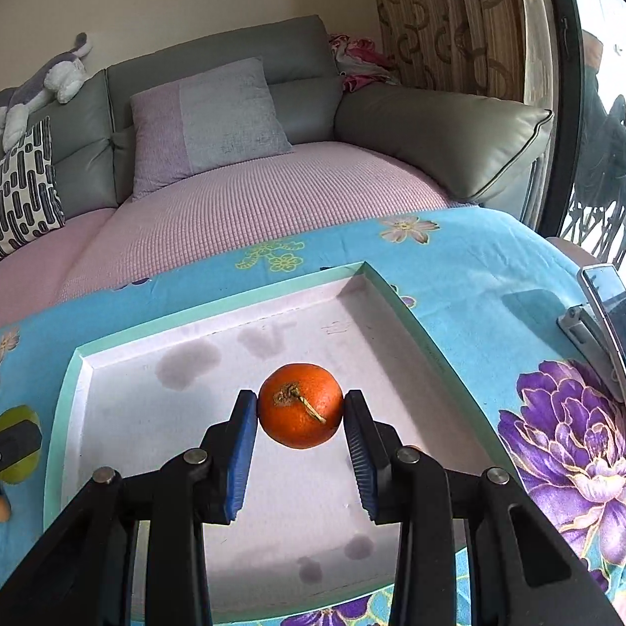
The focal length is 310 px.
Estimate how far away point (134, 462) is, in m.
0.178
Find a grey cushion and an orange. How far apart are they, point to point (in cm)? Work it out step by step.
Grey cushion: at (474, 144), depth ≈ 38.6 cm
Orange: at (300, 401), depth ≈ 10.4 cm
Gap across the image ≈ 43.6 cm
Depth gap = 38.6 - 10.4 = 28.2 cm
Total distance = √(gap across the image² + depth gap²) = √(43.6² + 28.2²) = 51.9 cm
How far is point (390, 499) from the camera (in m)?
0.066
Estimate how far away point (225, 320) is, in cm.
25.8
